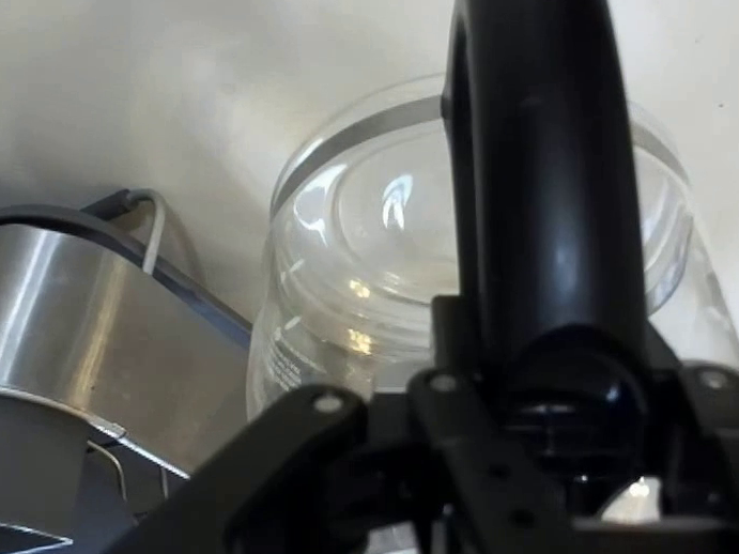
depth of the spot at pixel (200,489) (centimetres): 10
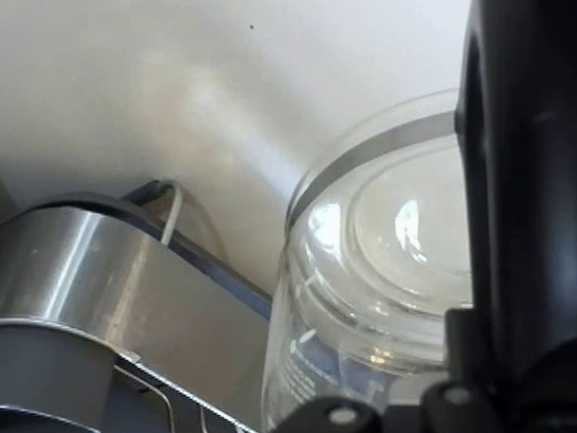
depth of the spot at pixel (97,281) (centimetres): 38
